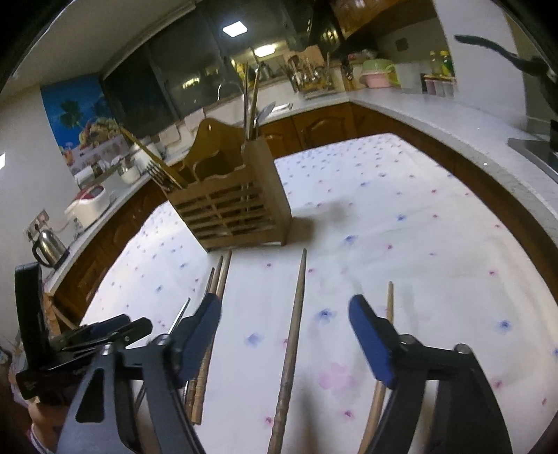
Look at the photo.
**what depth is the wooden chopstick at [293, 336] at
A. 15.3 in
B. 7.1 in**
B

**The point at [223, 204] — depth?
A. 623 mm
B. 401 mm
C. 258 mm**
C

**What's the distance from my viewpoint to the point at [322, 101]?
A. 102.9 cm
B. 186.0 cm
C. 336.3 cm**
A

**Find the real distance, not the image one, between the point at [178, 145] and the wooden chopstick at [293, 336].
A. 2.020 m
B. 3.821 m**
A

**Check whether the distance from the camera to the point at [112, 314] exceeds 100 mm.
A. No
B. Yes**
B

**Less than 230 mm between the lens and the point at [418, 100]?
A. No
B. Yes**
A

